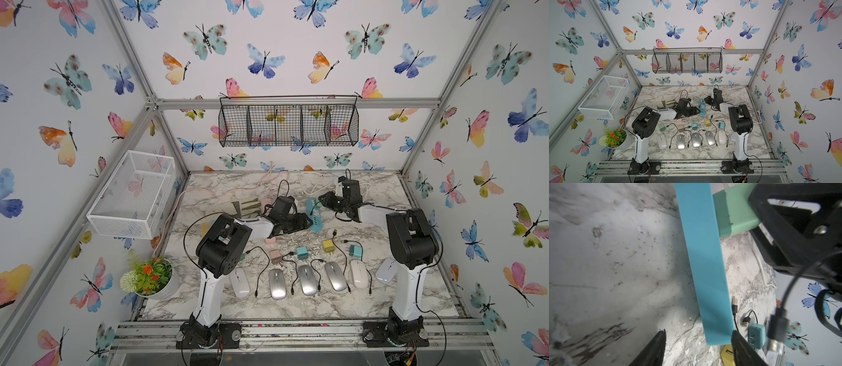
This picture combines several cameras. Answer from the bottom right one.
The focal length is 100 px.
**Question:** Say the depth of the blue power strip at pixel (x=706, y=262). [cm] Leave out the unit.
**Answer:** 9.3

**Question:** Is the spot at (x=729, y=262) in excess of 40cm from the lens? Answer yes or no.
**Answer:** no

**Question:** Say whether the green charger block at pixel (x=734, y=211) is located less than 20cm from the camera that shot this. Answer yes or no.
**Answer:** yes

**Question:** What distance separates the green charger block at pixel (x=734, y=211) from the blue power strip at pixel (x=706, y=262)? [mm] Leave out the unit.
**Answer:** 55

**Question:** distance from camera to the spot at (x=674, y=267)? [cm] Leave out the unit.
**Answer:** 11.8

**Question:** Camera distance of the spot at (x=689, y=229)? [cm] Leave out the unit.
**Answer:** 9.3

